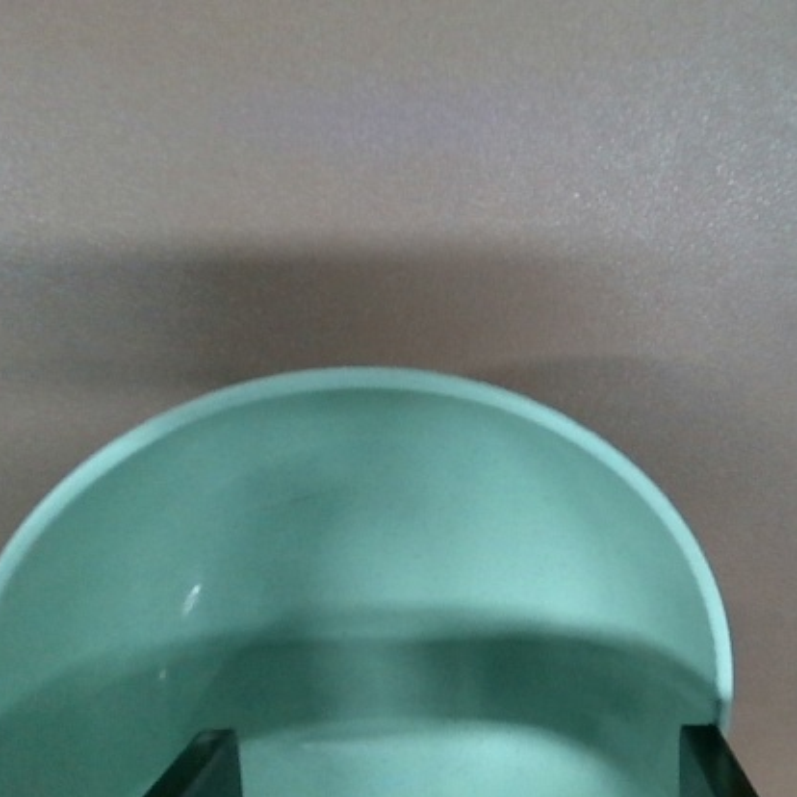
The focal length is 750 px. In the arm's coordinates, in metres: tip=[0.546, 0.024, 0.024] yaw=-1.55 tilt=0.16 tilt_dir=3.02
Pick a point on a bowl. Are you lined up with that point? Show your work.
Bowl: pixel (355, 580)
Going straight down, the gripper lands at: (467, 691)
Gap right in the image ≈ -0.026 m
Gap up in the image ≈ 0.029 m
Image right, in the arm's axes = (cos(yaw), sin(yaw)) = (cos(-1.55), sin(-1.55)) = (0.021, -1.000)
Image up, in the arm's axes = (-sin(yaw), cos(yaw)) = (1.000, 0.021)
Move = gap right × image right + gap up × image up = -0.026 × (0.021, -1.000) + 0.029 × (1.000, 0.021) = (0.028, 0.027) m
Target = tip + move = (0.546, 0.024) + (0.028, 0.027) = (0.574, 0.051) m
Length of the move = √(0.028² + 0.027²) = 0.039 m
Lined up (within 0.02 m)? 0.039 ≥ 0.02, so no
